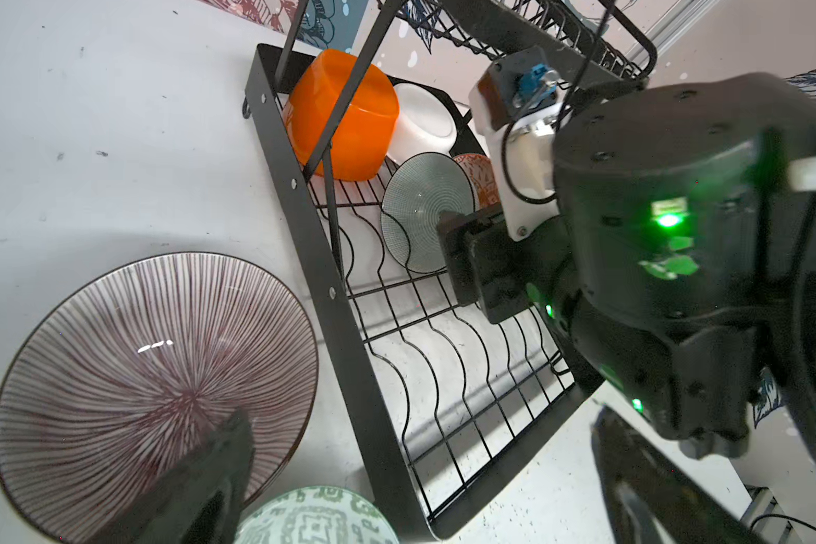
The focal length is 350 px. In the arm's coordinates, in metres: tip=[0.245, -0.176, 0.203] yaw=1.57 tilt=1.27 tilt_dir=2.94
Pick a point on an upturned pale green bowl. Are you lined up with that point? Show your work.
Upturned pale green bowl: pixel (313, 517)
Where the gripper would land if it went straight down: (271, 497)
Error right in the picture ≈ 0.027 m
Error up in the picture ≈ -0.006 m
Picture right, in the arm's axes = (cos(yaw), sin(yaw)) = (cos(1.57), sin(1.57)) = (0.001, 1.000)
Picture up, in the arm's axes = (-sin(yaw), cos(yaw)) = (-1.000, 0.001)
Move = error right × picture right + error up × picture up = 0.027 × (0.001, 1.000) + (-0.006) × (-1.000, 0.001) = (0.006, 0.027) m
Target = tip + move = (0.245, -0.176) + (0.006, 0.027) = (0.251, -0.149) m
Distance to move = √(0.006² + 0.027²) = 0.028 m
Lined up (within 0.02 m)? 0.028 ≥ 0.02, so no
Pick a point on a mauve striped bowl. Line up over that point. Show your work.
Mauve striped bowl: pixel (149, 378)
Where the gripper would land if it went straight down: (271, 497)
Error right in the picture ≈ -0.074 m
Error up in the picture ≈ 0.043 m
Picture right, in the arm's axes = (cos(yaw), sin(yaw)) = (cos(1.57), sin(1.57)) = (0.001, 1.000)
Picture up, in the arm's axes = (-sin(yaw), cos(yaw)) = (-1.000, 0.001)
Move = error right × picture right + error up × picture up = -0.074 × (0.001, 1.000) + 0.043 × (-1.000, 0.001) = (-0.043, -0.074) m
Target = tip + move = (0.245, -0.176) + (-0.043, -0.074) = (0.202, -0.250) m
Distance to move = √((-0.043)² + (-0.074)²) = 0.086 m
Lined up before moving (within 0.02 m)? 0.086 ≥ 0.02, so no
